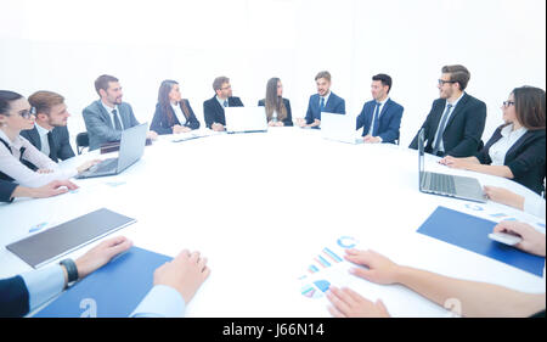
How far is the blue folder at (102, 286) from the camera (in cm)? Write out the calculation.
Edge pixels: (33, 316), (171, 257)
True span ≈ 40.7 cm
Span in the image = √((171 - 33)² + (316 - 257)²) = 150 px
Focal length ≈ 280 px
Depth = focal length × true span / span in the image = 280 × 40.7 / 150 = 76.0 cm
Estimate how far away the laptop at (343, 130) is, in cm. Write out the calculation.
Edge pixels: (320, 129), (359, 133)
True span ≈ 36.9 cm
Span in the image = √((359 - 320)² + (133 - 129)²) = 39 px
Depth = focal length × true span / span in the image = 280 × 36.9 / 39 = 264.9 cm
